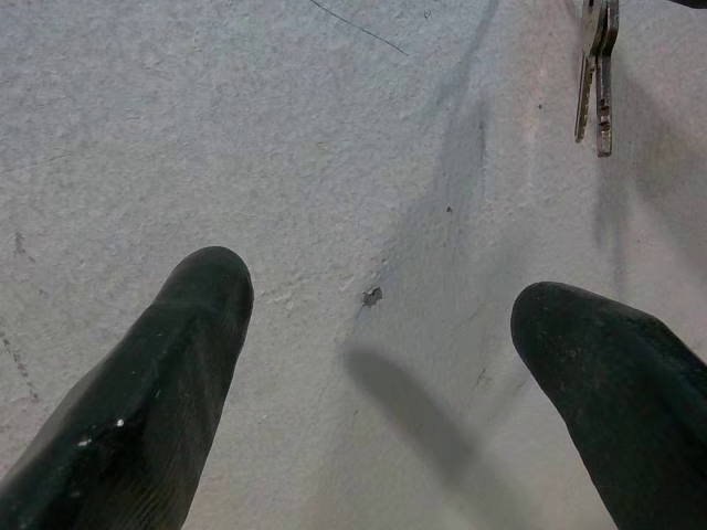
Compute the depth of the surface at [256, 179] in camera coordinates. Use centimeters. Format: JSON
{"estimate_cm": 13.5}

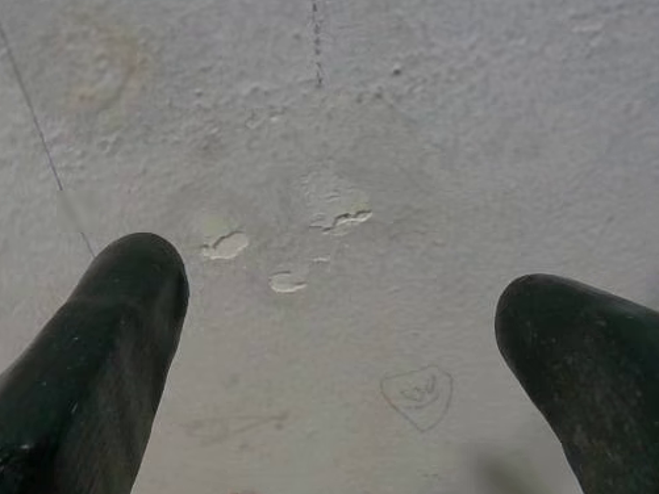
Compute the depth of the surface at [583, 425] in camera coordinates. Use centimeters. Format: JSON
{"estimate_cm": 7.8}

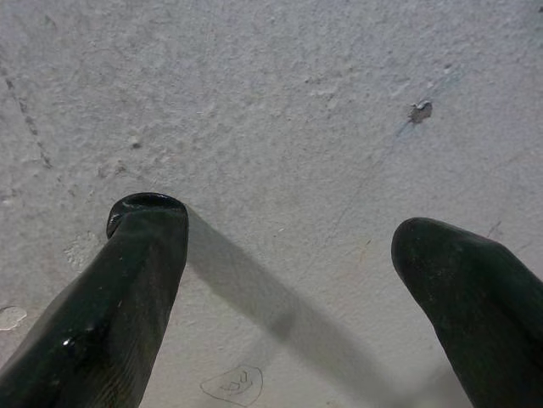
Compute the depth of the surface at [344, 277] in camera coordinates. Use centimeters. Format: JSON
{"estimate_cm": 14.8}

